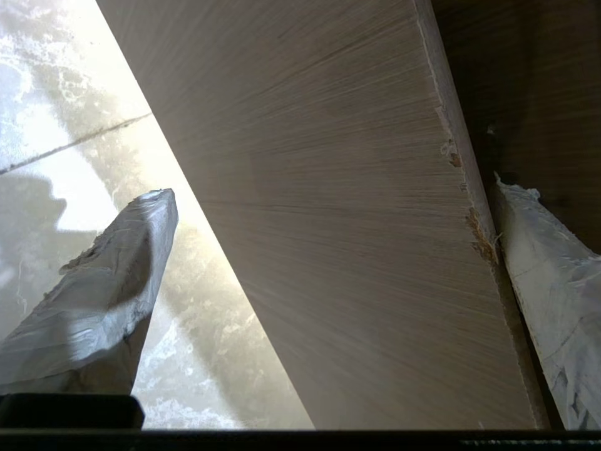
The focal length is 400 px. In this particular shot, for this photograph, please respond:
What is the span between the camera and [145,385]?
49.4 centimetres

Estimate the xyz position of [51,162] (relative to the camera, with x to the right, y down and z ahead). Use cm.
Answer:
(-26.5, -6.7, 42.1)

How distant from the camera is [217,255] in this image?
1.699ft

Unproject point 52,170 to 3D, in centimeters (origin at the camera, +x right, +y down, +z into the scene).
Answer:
(-26.4, -5.8, 42.2)

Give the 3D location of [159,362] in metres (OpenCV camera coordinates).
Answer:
(-0.176, 0.171, 0.497)

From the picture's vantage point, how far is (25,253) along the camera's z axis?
41.6 centimetres

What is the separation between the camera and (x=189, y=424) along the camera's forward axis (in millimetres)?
532

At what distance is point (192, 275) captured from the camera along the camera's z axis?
19.63 inches

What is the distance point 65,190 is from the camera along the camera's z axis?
43.0 cm

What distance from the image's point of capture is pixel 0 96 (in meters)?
0.392

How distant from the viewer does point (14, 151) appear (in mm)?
402

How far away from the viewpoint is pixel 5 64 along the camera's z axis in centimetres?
39.4

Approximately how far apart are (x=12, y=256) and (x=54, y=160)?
0.108 m
